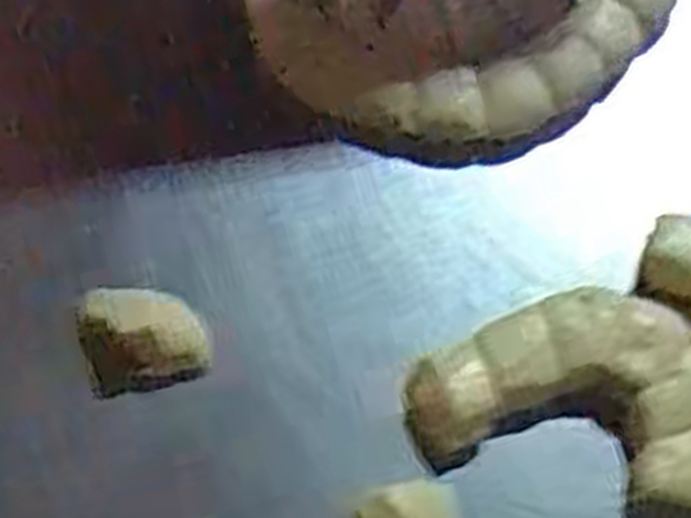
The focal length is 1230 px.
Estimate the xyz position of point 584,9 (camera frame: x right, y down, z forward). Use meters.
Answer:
(0.132, -0.138, 0.686)

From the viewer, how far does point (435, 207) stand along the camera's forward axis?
64.6 cm

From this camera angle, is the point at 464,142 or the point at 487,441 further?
the point at 464,142

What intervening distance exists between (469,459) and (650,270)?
0.135 m

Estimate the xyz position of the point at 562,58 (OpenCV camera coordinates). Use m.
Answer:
(0.121, -0.112, 0.694)

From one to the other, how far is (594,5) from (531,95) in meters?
0.060

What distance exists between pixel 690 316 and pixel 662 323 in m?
0.014

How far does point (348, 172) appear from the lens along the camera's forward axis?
643mm

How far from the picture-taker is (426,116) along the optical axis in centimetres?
65.2

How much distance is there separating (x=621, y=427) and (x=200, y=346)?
204mm

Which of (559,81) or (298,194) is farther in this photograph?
(559,81)

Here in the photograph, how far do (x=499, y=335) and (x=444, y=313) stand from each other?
1.57 inches

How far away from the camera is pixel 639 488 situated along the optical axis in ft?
1.889

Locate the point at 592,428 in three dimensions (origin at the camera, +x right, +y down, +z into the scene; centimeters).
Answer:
(11.6, 8.0, 58.7)

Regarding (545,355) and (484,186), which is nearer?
(545,355)

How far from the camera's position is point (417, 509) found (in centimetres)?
54.9

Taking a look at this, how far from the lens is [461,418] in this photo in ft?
1.921

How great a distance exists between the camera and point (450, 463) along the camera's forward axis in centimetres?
58.7

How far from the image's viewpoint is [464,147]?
0.679m

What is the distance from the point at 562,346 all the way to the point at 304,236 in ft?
0.453

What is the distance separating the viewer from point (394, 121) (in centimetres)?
64.8
